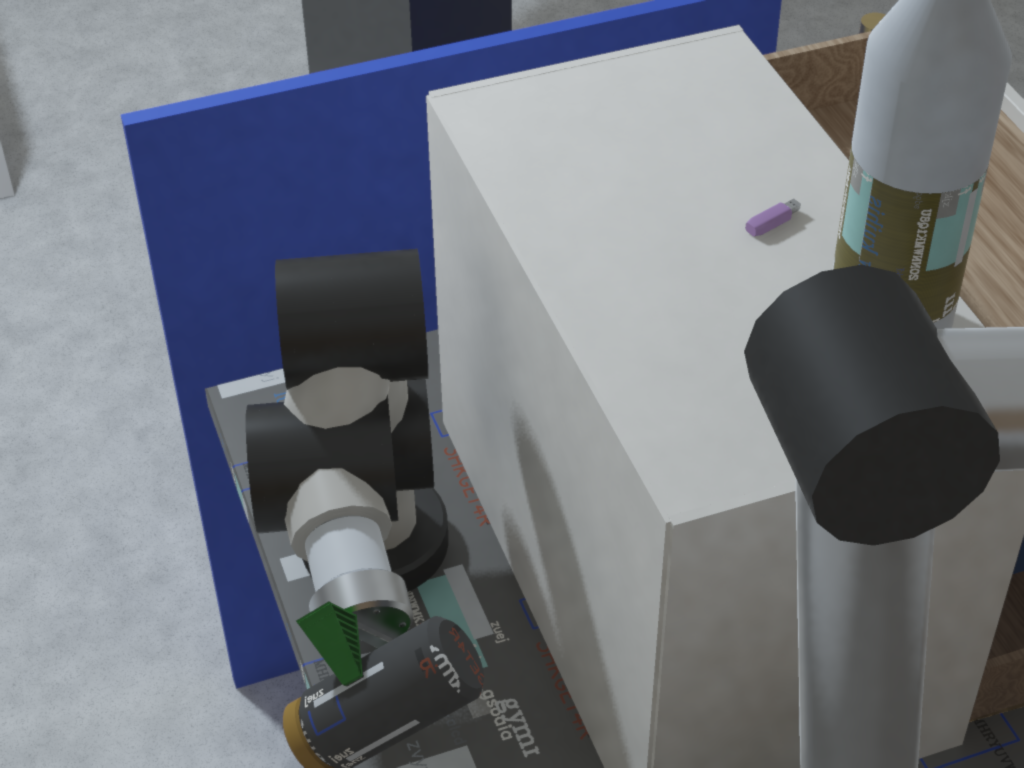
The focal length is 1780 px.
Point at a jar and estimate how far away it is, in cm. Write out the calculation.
Location: (385, 697)
Edges: (292, 750), (473, 647)
Apparent size = √((473 − 292)² + (750 − 647)²) = 208 px
Physical size ≈ 15.1 cm
Depth = focal length × physical size ÷ apparent size = 1780 × 15.1 ÷ 208 = 129.2 cm
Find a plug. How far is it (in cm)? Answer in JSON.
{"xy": [772, 217], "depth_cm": 133.1}
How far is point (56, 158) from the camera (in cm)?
330.7
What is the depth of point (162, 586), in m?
2.573
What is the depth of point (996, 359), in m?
0.870
